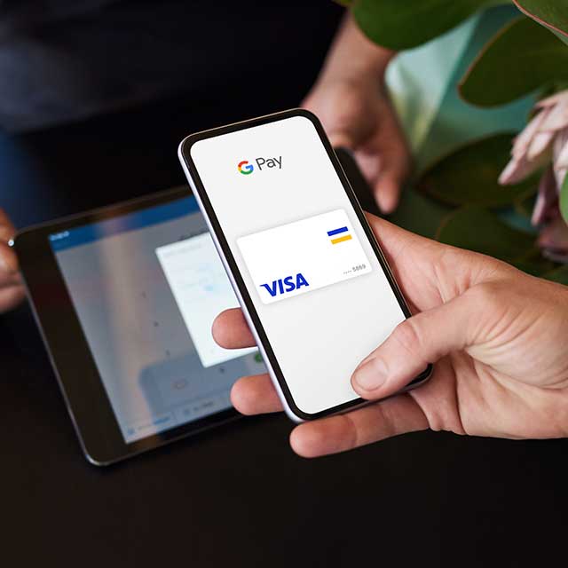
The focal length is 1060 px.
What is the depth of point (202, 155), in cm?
53.5
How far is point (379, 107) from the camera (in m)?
0.742
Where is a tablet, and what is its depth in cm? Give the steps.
Pixel: (133, 321)
Edge pixels: (106, 209), (162, 444)
Size in pixels = √((162 - 106)² + (444 - 209)²) = 242 px
True size ≈ 13.0 cm
Distance = focal length × true size / size in pixels = 1060 × 13.0 / 242 = 56.9 cm
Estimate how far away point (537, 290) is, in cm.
50.0
